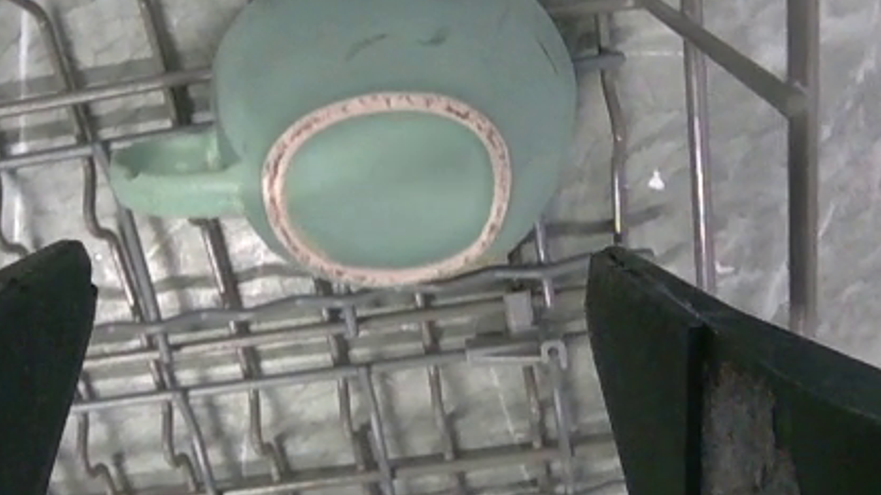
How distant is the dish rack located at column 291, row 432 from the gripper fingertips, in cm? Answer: 14.8
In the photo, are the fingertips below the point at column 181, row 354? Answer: no
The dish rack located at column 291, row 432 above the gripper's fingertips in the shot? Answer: no
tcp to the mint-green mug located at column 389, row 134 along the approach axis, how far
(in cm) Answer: 2.6
